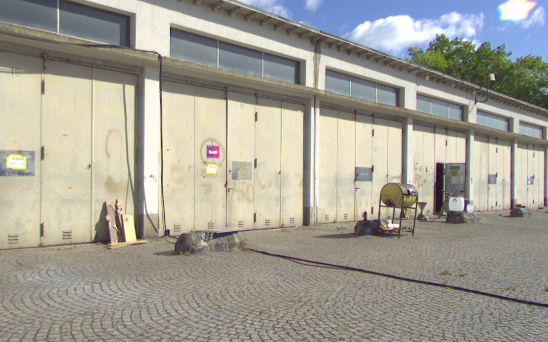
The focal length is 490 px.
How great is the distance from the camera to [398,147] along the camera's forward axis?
1927 centimetres

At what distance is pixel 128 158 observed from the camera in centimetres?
1037

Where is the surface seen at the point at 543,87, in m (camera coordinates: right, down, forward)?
(22.53, -6.80, 45.81)

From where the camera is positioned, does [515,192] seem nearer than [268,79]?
No

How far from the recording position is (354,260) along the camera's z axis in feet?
28.9

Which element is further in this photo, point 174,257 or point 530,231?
point 530,231

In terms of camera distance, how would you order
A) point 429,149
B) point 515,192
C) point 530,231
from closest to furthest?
point 530,231 < point 429,149 < point 515,192

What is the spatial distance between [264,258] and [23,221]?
452 centimetres

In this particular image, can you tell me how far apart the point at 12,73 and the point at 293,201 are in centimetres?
857

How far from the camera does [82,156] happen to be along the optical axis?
9522 mm

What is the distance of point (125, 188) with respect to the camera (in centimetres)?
1025

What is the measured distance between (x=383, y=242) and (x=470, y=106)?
14608mm

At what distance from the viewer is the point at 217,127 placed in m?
12.3

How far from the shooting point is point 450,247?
11285 millimetres

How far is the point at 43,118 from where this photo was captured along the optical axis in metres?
8.90

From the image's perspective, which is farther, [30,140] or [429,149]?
[429,149]

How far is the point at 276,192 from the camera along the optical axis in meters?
14.1

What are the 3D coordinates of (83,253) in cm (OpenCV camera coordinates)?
(-349, 145, 856)

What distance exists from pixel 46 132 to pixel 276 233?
627 cm

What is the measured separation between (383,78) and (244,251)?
11.0 metres

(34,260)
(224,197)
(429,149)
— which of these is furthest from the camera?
(429,149)

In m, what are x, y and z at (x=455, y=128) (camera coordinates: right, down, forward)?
(7.82, -1.77, 23.01)

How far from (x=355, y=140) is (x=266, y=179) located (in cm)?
461
